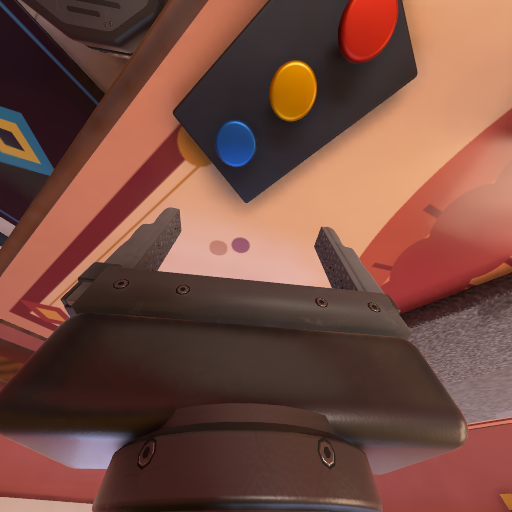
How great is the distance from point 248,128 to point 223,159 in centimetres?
3.9

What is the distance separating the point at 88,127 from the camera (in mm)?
240

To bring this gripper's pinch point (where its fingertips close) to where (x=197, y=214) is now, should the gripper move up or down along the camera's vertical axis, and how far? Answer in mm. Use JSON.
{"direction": "up", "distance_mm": 41}

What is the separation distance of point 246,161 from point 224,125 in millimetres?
39

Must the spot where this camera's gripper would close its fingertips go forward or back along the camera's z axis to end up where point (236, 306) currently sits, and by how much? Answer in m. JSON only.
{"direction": "back", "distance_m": 0.095}

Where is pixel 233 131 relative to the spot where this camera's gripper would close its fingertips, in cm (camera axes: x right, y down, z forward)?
(-1.8, -10.3, 3.8)

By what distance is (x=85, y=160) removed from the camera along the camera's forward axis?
0.261 meters

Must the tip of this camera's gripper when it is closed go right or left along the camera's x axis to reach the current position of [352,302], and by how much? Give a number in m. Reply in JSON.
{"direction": "right", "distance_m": 0.041}

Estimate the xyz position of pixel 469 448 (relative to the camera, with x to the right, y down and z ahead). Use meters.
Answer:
(1.423, 1.283, 1.333)

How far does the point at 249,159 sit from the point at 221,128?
0.039m

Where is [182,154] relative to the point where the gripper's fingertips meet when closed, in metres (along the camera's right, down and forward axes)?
(-0.090, -0.108, 0.094)

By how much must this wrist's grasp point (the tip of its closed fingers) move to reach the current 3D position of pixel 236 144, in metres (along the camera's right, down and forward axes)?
(-0.016, -0.093, 0.045)

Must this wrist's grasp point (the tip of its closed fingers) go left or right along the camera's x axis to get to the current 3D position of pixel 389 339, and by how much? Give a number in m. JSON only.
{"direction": "right", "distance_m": 0.047}

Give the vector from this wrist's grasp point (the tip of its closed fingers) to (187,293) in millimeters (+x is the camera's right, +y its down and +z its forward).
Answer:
(-20, 35, -93)

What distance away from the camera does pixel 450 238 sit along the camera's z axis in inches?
12.85

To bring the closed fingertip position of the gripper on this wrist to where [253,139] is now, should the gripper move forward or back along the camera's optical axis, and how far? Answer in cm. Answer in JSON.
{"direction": "forward", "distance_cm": 4.2}

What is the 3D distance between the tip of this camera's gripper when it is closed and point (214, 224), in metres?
0.166

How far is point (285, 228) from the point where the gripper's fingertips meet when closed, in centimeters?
16.5

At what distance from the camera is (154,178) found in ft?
0.899

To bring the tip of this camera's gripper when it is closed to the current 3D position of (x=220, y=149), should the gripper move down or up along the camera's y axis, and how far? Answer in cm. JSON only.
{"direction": "up", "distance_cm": 9.0}
